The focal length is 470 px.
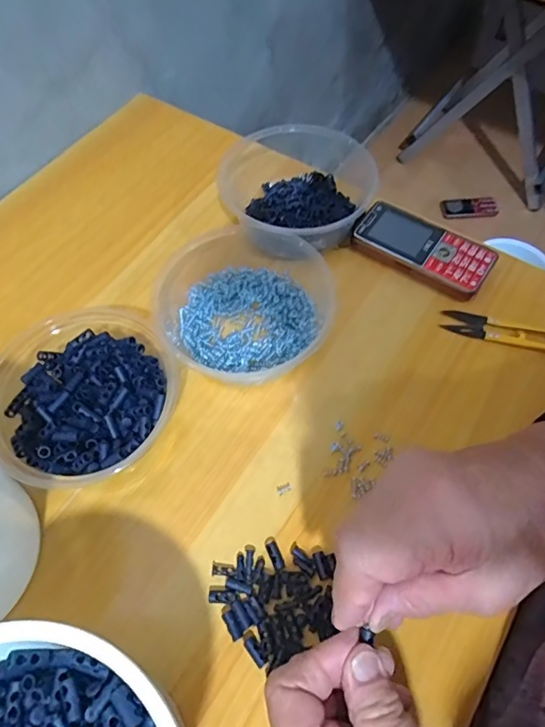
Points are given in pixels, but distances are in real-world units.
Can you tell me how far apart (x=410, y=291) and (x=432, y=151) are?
98.8 centimetres

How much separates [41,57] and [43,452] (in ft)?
1.316

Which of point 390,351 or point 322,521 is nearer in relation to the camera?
point 322,521

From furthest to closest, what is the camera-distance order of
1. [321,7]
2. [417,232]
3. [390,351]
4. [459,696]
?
[321,7], [417,232], [390,351], [459,696]

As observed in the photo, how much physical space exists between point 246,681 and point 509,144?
4.719 ft

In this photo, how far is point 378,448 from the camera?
1.192 feet

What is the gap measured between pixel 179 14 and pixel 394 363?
0.517 meters

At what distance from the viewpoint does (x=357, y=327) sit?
41.3 cm

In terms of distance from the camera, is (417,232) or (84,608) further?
(417,232)

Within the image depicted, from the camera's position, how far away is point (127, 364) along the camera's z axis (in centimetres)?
37.0

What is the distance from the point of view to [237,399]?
0.388 meters

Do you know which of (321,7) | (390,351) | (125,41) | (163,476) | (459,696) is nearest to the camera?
(459,696)

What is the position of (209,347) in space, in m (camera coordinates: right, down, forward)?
(-0.054, -0.013, 0.401)

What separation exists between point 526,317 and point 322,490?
9.29 inches

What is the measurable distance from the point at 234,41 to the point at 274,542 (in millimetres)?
697

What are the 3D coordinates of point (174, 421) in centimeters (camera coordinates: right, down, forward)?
(-7.9, 4.7, 38.0)

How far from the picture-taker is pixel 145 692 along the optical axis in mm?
202

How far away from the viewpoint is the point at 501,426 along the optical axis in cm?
39.0

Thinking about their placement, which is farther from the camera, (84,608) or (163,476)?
(163,476)

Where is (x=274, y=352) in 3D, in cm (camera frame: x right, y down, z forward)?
(0.2, -0.9, 39.5)

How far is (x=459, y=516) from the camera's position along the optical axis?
0.645 feet

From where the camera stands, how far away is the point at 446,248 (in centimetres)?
43.5

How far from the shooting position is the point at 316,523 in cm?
34.0
